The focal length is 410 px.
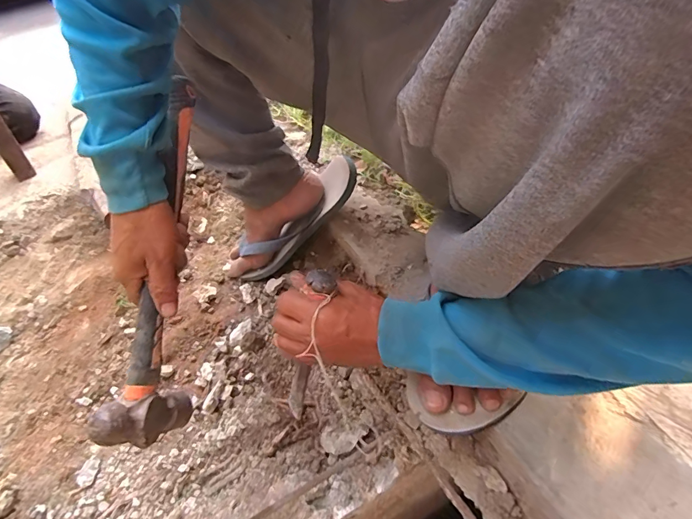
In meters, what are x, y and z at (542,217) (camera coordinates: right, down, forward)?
(0.072, -0.015, 0.160)

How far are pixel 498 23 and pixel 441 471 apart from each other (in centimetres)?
42.7

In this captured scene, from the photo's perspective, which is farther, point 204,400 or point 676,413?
point 204,400

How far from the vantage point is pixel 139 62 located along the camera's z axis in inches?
12.37

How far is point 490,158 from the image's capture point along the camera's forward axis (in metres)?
0.199

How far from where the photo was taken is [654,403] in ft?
1.299

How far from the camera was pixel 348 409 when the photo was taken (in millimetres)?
519

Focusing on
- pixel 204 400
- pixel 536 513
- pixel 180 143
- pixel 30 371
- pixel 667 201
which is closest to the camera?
pixel 667 201

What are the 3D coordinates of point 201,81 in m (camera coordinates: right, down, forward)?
(-0.175, -0.214, 0.479)

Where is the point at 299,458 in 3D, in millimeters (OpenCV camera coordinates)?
(-58, 242, 495)

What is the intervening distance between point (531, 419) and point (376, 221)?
32.1 centimetres

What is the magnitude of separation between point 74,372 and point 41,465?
0.136 m

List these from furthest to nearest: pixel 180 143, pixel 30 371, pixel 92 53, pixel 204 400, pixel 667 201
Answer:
pixel 30 371 > pixel 204 400 > pixel 180 143 > pixel 92 53 > pixel 667 201

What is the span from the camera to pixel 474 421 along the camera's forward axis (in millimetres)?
376

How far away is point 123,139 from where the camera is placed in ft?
1.055

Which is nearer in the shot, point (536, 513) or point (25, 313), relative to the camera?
point (536, 513)

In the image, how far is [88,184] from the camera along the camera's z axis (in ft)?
2.314

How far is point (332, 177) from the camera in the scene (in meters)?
0.607

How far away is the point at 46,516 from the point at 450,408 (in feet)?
1.560

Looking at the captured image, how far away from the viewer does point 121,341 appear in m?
0.607

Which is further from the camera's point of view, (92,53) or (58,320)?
(58,320)

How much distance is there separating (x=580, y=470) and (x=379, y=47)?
38.4cm

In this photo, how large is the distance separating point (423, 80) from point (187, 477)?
0.493 meters
